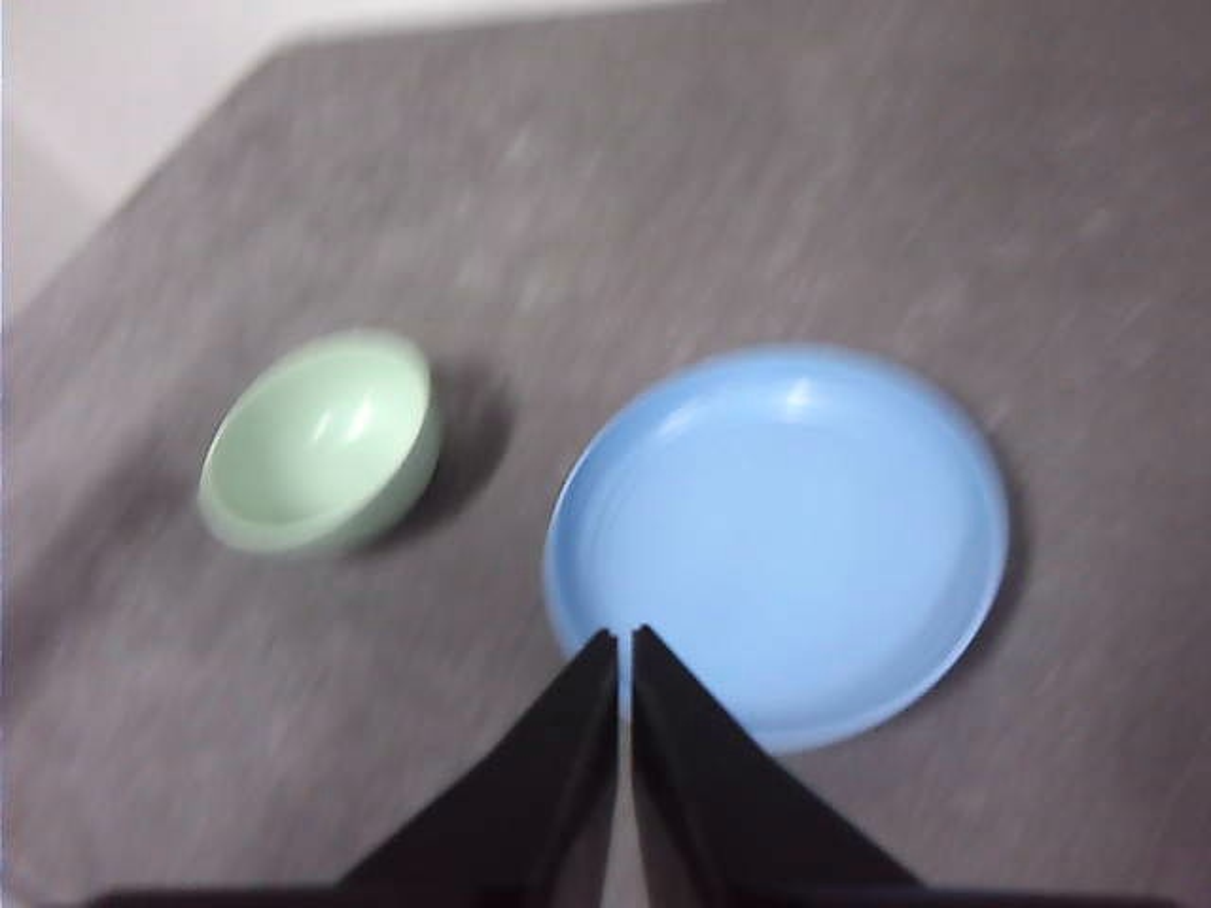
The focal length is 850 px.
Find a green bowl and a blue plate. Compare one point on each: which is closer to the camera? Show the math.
Green bowl: at (322, 454), depth ≈ 52.1 cm
Blue plate: at (788, 509), depth ≈ 40.6 cm
Compare the depths: 40.6 < 52.1
Closer: blue plate
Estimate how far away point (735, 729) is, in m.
0.091
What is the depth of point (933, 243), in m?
0.473
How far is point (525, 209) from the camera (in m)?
0.612
